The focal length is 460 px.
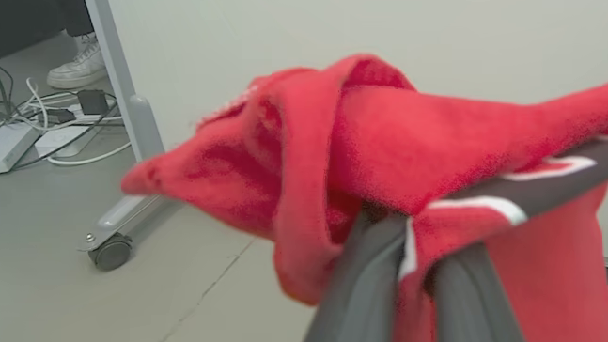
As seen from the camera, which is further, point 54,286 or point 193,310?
point 54,286

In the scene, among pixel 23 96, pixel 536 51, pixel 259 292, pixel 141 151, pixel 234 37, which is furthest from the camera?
pixel 23 96

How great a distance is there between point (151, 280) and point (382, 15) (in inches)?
22.93

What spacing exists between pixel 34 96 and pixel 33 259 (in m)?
0.678

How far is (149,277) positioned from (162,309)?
0.081m

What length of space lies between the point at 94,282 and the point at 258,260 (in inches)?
10.44

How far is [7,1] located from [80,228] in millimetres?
1186

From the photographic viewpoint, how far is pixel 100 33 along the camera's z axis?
828 millimetres

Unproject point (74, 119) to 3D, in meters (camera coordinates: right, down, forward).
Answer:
(-0.571, -0.136, 1.323)

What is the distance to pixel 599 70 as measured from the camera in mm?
491

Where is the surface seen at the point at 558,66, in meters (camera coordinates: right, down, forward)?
(0.312, -0.130, 0.511)

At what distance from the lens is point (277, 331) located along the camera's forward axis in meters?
0.730

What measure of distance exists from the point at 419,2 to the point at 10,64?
1.642 meters

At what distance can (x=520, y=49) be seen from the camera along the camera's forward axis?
524 mm

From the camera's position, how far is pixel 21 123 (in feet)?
4.333

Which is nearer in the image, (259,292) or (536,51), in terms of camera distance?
(536,51)

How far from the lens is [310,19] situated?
0.639 meters

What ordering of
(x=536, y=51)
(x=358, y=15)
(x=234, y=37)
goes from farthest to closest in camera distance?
(x=234, y=37), (x=358, y=15), (x=536, y=51)

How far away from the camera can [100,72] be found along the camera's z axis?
1561 mm

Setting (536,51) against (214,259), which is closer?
(536,51)

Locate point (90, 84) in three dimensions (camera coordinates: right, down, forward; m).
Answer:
(-0.625, -0.266, 1.536)

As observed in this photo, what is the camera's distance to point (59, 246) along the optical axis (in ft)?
3.149

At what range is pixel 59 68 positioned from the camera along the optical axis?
156.1cm
